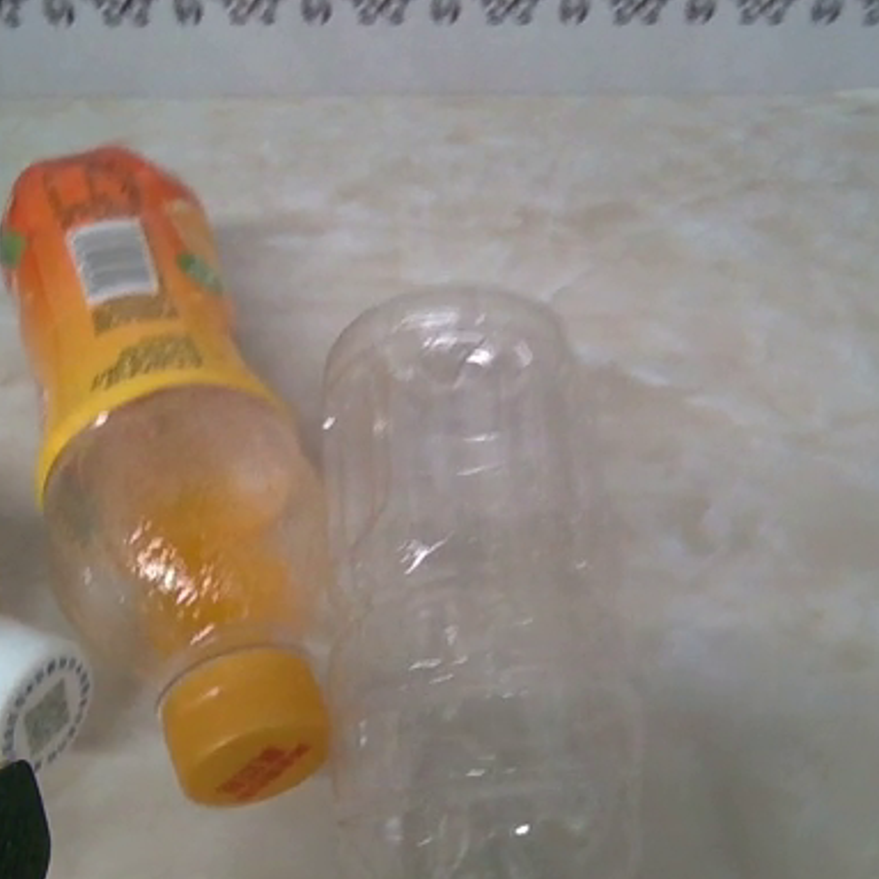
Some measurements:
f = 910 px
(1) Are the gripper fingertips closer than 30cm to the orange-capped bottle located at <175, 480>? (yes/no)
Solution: Yes
